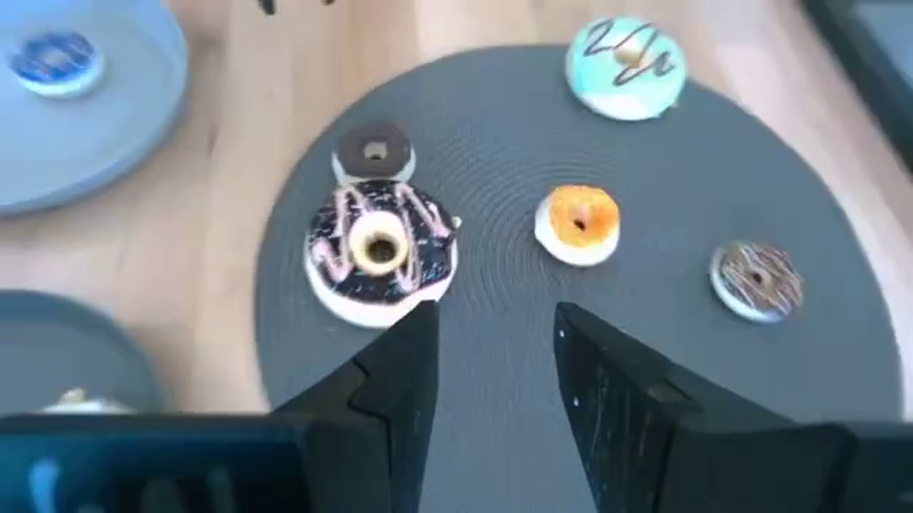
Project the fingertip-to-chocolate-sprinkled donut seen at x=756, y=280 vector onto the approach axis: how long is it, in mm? 145 millimetres in the pointing direction.
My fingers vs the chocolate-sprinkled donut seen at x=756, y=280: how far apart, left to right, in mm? About 160 millimetres right, I think.
